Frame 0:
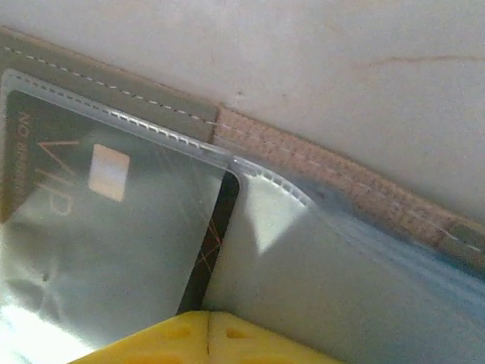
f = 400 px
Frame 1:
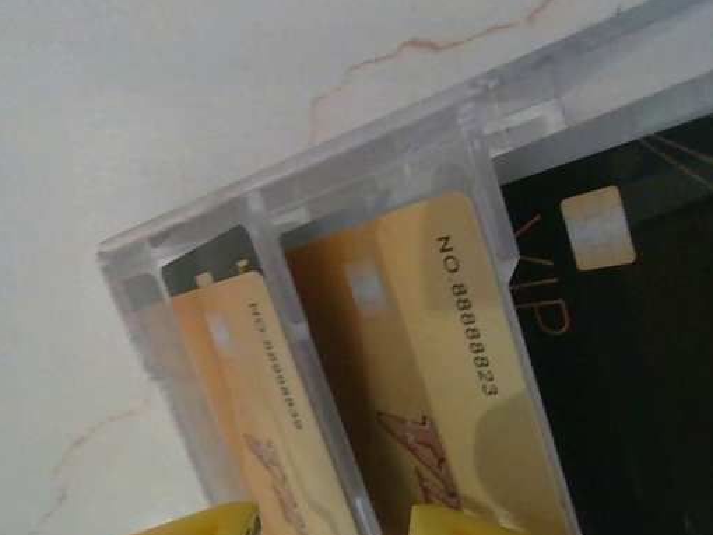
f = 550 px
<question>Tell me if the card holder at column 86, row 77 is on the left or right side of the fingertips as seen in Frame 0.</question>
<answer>left</answer>
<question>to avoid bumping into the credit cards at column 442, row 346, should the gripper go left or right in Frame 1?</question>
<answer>left</answer>
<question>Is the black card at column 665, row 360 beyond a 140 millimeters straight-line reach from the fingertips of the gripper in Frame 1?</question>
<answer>nope</answer>
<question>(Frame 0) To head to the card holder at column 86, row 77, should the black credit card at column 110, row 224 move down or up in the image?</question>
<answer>up</answer>
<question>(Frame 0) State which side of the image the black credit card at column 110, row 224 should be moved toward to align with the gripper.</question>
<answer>right</answer>
